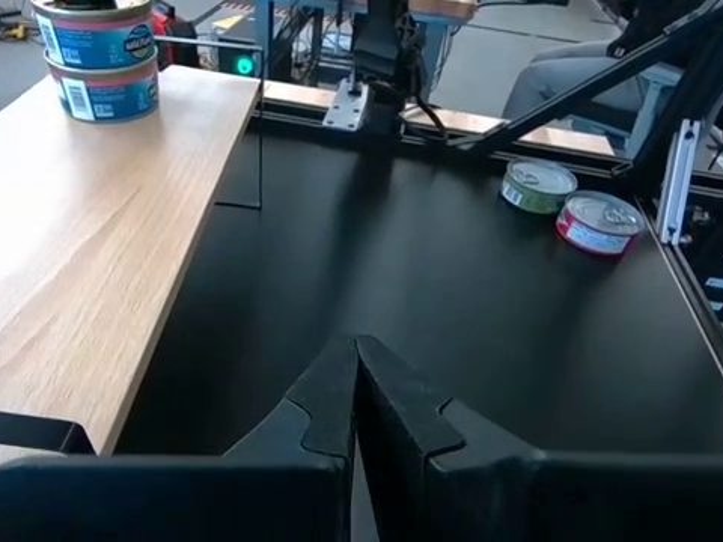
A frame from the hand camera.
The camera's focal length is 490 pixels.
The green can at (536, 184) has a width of 3.0 inches.
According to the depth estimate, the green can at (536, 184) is 23.8 inches from the camera.
